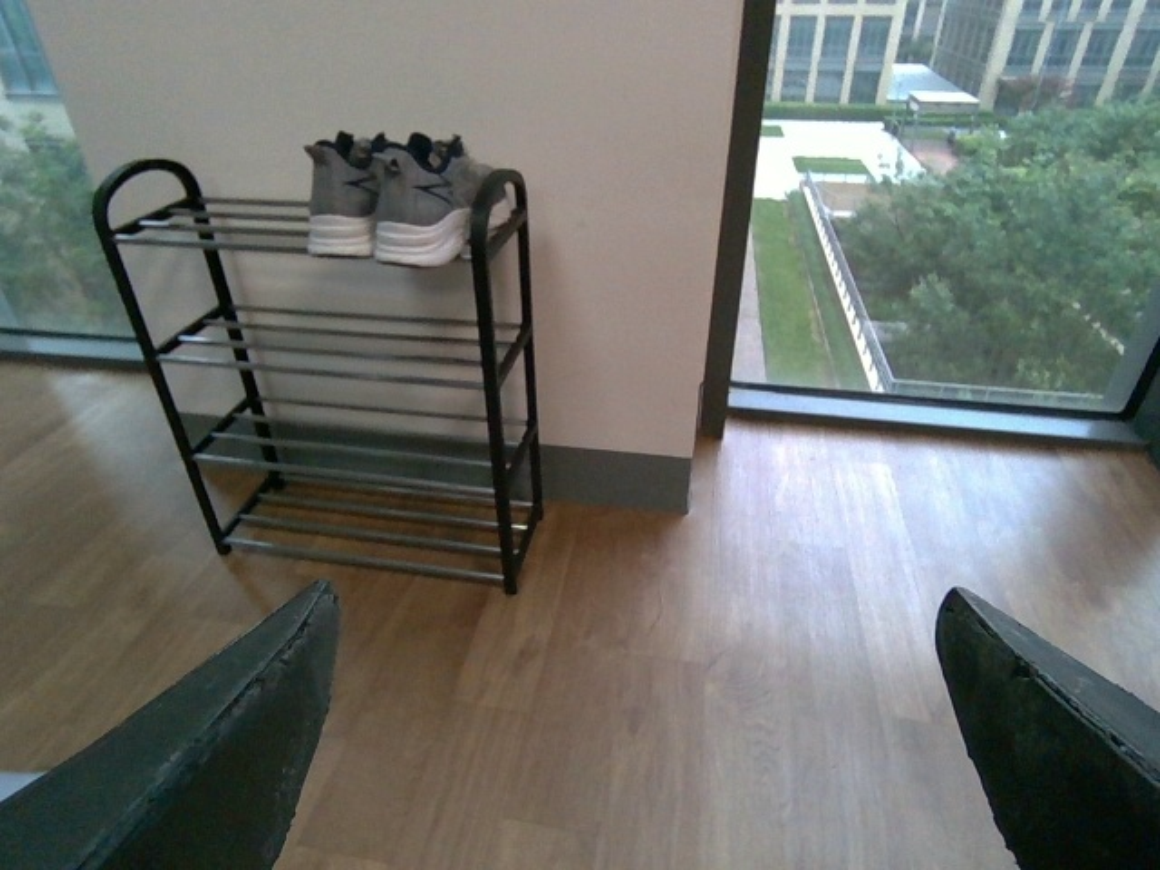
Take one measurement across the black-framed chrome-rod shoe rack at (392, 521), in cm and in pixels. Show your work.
True size ≈ 56.3 cm
Opposite edges: (149, 371), (535, 383)
Size in the image = √((535 - 149)² + (383 - 371)²) = 386 px
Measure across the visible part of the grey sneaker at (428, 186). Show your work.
True size ≈ 13.3 cm
Opposite edges: (421, 265), (433, 143)
Size in the image = √((433 - 421)² + (265 - 143)²) = 123 px
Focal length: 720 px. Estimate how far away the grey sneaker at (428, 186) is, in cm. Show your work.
Distance from the camera = focal length · true size / size in the image = 720 · 13.3 / 123 = 77.9 cm
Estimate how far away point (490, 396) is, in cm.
90.2
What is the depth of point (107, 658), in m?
1.011
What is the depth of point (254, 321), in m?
1.096
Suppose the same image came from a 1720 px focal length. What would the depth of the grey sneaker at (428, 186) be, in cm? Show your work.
Distance from the camera = focal length · true size / size in the image = 1720 · 13.3 / 123 = 186.0 cm
